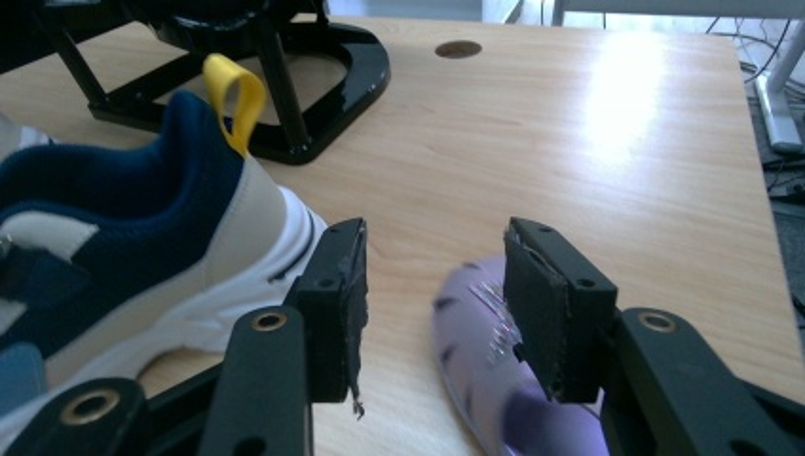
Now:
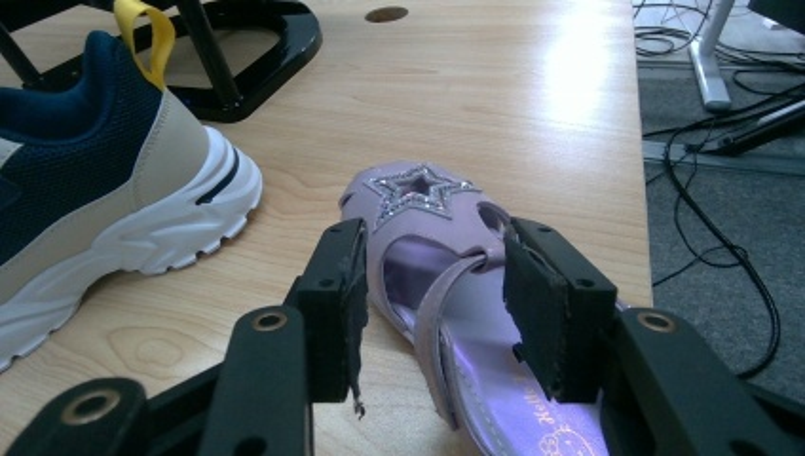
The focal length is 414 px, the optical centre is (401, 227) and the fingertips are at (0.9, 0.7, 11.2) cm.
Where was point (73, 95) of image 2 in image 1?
[151, 157]
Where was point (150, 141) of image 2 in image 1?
[228, 217]
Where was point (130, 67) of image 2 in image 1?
[215, 136]
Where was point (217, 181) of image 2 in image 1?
[292, 256]
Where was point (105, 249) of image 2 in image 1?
[168, 330]
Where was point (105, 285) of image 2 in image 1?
[163, 361]
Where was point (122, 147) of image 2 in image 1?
[199, 225]
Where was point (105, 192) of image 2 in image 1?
[175, 272]
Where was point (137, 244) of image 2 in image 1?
[202, 324]
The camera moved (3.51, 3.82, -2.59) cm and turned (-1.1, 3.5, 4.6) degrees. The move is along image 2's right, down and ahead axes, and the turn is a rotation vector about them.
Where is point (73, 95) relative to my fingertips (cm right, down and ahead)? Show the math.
In image 1: (151, 157)
Lens distortion: small
With the camera's turn undone = (151, 157) rotated by (1.1, -3.5, -4.6) degrees = (109, 168)
Shift in y = 168 − 95 = 73 px
Pixels from centre = 168 − 227 = -59 px
Depth = (focal length × move down − pixels from centre × move ahead) ÷ shift = (414 × 3.82 − (-59) × (-2.59)) ÷ 73 = (1581.48 − 152.81) ÷ 73 = 1428.67 ÷ 73 = 19.6 cm
Right of the camera ≈ -15.7 cm
Down from the camera ≈ -6.3 cm
Offset = (right, down, depth) − fingertips = (-15.7, -6.3, 19.6) − (0.9, 0.7, 11.2) = (-16.6, -7.0, 8.4) cm
If I closed now, would that point be between the fingertips? no
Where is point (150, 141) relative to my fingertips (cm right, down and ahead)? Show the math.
In image 1: (228, 217)
Lens distortion: small
With the camera's turn undone = (228, 217) rotated by (1.1, -3.5, -4.6) degrees = (197, 224)
Shift in y = 224 − 141 = 83 px
Pixels from centre = 224 − 227 = -3 px
Depth = (focal length × move down − pixels from centre × move ahead) ÷ shift = (414 × 3.82 − (-3) × (-2.59)) ÷ 83 = (1581.48 − 7.77) ÷ 83 = 1573.71 ÷ 83 = 19.0 cm
Right of the camera = (x − centre x) × depth ÷ focal length = (150 − 401) × 19.0 ÷ 414 = -11.5 cm
Down from the camera = (y − centre y) × depth ÷ focal length = (141 − 227) × 19.0 ÷ 414 = -3.9 cm
Offset = (right, down, depth) − fingertips = (-11.5, -3.9, 19.0) − (0.9, 0.7, 11.2) = (-12.4, -4.6, 7.8) cm
If I closed now, would that point be between the fingertips? no
